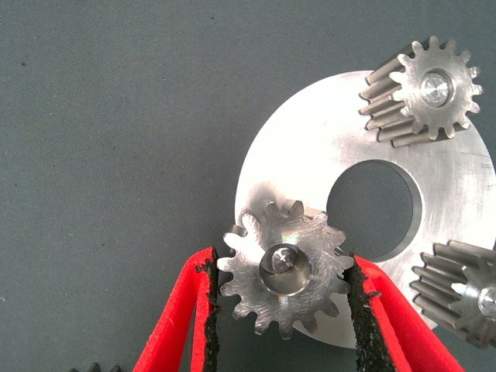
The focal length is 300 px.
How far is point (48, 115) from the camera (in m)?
0.14
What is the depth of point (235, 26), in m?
0.15
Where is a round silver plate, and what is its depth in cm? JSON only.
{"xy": [315, 137], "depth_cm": 14.6}
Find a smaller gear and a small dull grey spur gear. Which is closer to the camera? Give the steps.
Smaller gear: at (455, 287), depth ≈ 12.8 cm
Small dull grey spur gear: at (287, 266), depth ≈ 9.2 cm
Depths: 9.2 < 12.8
Answer: small dull grey spur gear
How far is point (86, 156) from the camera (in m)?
0.14
